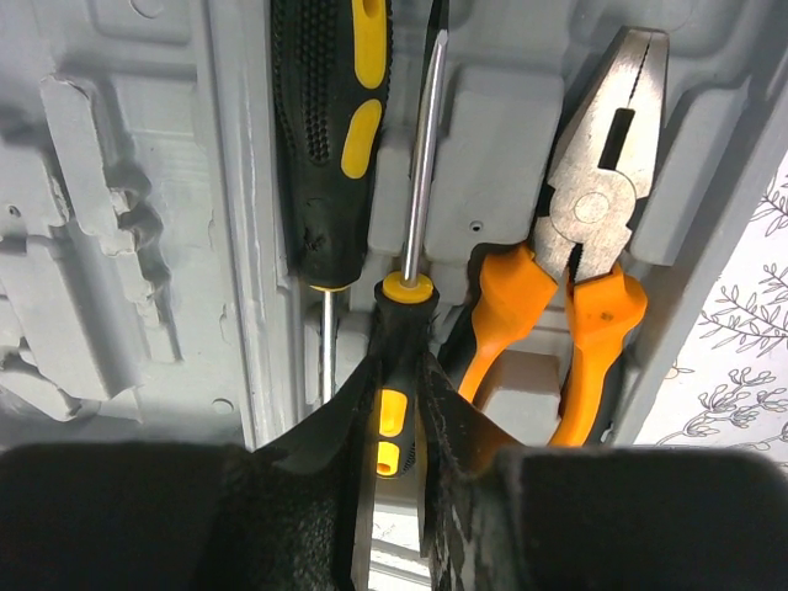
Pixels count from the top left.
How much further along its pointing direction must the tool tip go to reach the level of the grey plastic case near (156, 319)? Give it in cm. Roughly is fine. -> 2 cm
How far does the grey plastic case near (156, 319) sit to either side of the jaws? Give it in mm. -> 82 mm left
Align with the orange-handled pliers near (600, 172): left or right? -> Right
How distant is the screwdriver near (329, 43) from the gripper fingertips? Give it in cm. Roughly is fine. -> 9 cm
